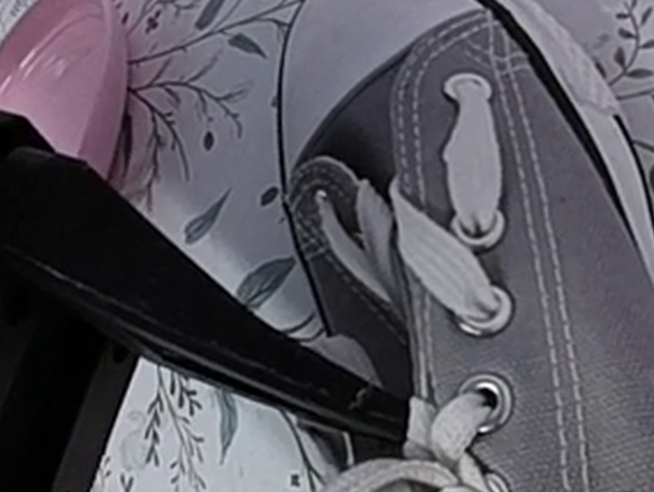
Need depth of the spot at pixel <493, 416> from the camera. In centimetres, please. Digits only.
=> 11.8
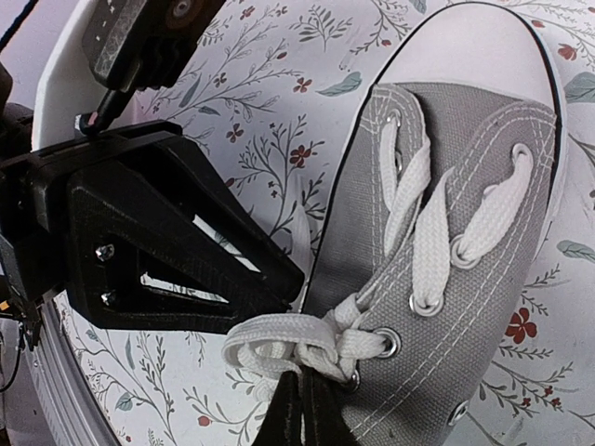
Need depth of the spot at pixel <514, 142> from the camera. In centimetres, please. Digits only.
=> 7.3
